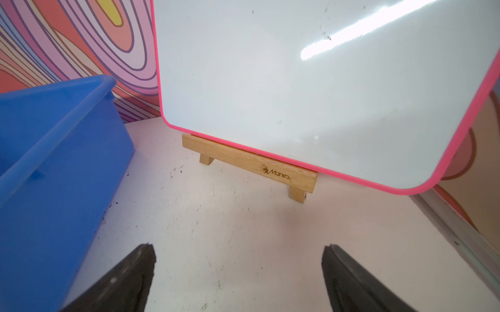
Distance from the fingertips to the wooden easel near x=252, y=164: five inches.
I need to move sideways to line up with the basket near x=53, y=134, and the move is eight inches to the left.
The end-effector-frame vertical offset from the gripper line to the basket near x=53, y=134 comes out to one inch up.
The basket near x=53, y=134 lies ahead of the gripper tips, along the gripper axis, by four inches.
